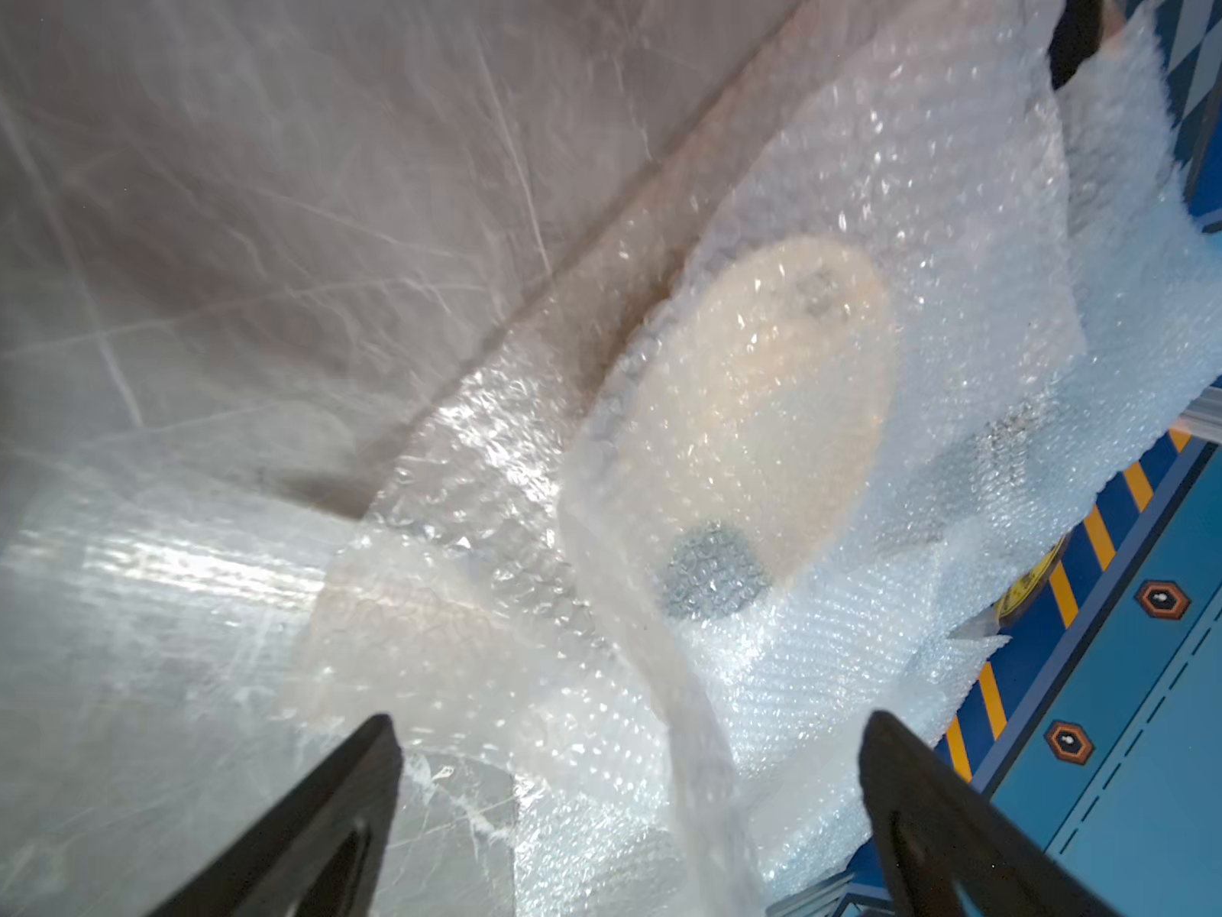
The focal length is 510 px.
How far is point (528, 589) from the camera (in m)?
0.187
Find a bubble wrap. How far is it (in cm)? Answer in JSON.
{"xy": [952, 310], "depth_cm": 23.8}
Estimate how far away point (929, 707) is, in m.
0.566
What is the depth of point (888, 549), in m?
0.331
